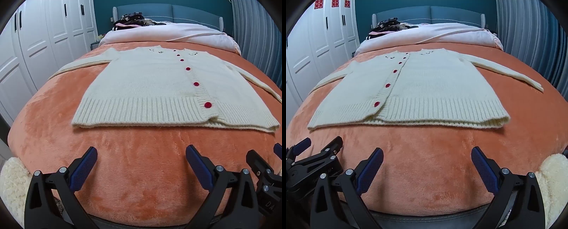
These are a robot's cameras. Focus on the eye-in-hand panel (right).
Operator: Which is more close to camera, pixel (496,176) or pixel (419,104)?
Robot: pixel (496,176)
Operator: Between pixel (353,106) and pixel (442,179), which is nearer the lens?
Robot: pixel (442,179)
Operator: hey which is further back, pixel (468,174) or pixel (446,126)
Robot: pixel (446,126)
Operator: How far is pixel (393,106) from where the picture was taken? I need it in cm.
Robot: ~18.6cm
